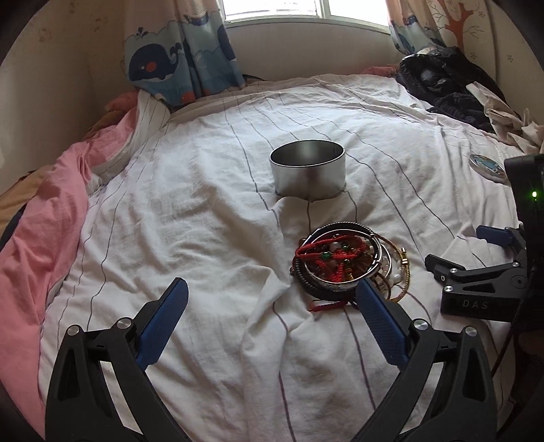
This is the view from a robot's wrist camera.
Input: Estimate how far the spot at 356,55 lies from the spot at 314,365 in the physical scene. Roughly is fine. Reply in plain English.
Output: They're about 1429 mm apart.
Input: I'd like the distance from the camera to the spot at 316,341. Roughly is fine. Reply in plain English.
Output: Looks like 111 mm.
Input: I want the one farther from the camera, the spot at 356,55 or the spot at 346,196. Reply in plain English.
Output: The spot at 356,55 is further.
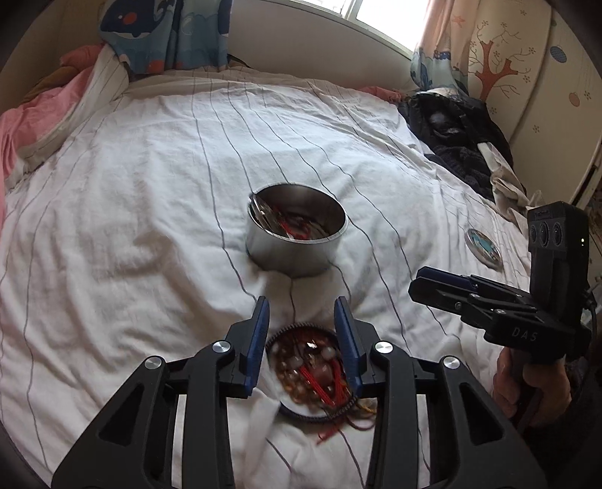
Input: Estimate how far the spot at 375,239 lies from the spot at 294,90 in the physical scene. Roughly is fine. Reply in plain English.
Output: They're about 697 mm apart.
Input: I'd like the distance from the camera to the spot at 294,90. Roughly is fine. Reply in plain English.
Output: Looks like 691 mm.
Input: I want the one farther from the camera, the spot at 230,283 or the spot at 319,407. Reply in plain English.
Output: The spot at 230,283 is further.
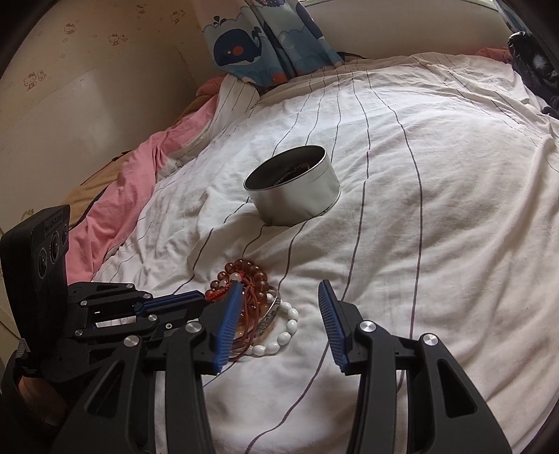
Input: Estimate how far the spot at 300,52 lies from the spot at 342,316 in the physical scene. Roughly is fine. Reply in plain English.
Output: They're about 1022 mm apart.
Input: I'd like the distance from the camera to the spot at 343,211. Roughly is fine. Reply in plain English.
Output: Looks like 179 mm.
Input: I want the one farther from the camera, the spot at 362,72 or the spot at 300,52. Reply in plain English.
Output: The spot at 300,52 is further.
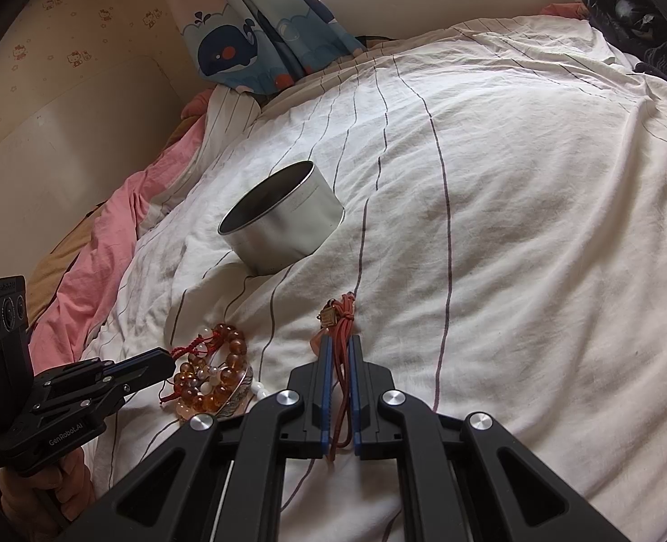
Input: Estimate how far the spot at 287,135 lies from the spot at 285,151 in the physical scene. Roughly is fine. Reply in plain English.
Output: They're about 112 mm apart.
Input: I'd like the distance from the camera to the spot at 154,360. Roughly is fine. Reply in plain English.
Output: Looks like 146 mm.
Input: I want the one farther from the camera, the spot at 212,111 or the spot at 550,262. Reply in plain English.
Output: The spot at 212,111 is further.
